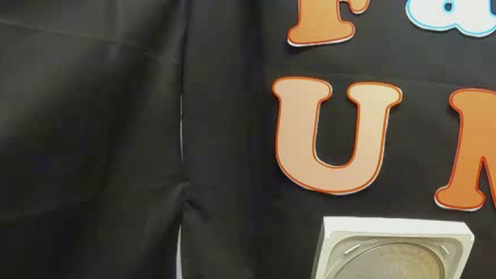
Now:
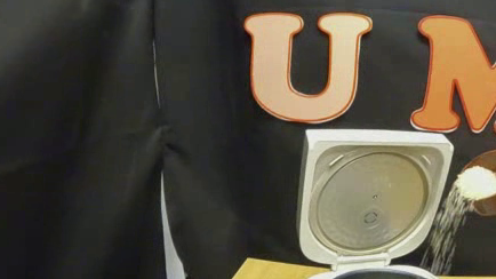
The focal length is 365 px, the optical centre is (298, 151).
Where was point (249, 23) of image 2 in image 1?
[278, 86]
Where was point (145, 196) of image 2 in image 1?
[161, 249]
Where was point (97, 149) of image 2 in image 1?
[115, 200]
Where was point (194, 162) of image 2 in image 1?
[213, 219]
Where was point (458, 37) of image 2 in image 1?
[490, 111]
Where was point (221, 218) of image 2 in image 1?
[236, 276]
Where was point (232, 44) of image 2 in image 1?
[260, 105]
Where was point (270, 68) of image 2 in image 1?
[296, 135]
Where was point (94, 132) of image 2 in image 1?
[113, 182]
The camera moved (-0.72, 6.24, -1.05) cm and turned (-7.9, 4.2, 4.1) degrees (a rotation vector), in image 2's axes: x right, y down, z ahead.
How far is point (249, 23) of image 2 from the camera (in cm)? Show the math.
In image 1: (278, 86)
Lens distortion: too large to triangulate
Depth by eye ≈ 88.4 cm
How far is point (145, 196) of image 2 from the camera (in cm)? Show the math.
In image 1: (161, 249)
Lens distortion: too large to triangulate
Depth by eye ≈ 96.5 cm
